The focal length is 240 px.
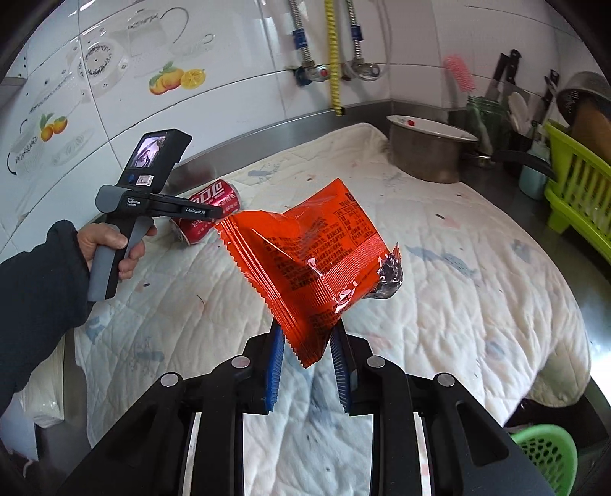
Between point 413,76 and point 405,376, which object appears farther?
point 413,76

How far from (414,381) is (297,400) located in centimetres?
13.4

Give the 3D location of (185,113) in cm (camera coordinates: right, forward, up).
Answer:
(-20.6, 31.0, 25.3)

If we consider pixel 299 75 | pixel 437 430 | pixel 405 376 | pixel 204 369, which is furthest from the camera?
pixel 299 75

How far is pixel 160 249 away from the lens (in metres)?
0.37

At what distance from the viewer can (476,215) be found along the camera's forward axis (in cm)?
28.7

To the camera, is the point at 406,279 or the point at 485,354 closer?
the point at 485,354

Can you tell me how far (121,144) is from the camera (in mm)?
273

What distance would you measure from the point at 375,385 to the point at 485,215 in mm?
355

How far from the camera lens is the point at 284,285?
10.5 centimetres

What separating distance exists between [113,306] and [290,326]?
355 millimetres

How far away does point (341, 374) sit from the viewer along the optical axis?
0.270 feet

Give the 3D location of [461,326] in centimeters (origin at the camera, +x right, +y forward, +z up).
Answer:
(15.0, 18.3, -6.4)

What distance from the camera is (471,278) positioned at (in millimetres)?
216

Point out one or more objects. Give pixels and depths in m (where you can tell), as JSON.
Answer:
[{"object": "orange snack wrapper", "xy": [313, 260], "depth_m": 0.110}, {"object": "can", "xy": [200, 228], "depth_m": 0.323}, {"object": "green basket", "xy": [546, 462]}, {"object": "green dish rack", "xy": [573, 183]}, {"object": "steel pot", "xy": [428, 153], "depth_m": 0.336}]

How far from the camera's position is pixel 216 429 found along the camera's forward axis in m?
0.05

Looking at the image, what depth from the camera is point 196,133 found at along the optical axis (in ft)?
1.12

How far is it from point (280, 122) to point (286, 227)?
0.39 m
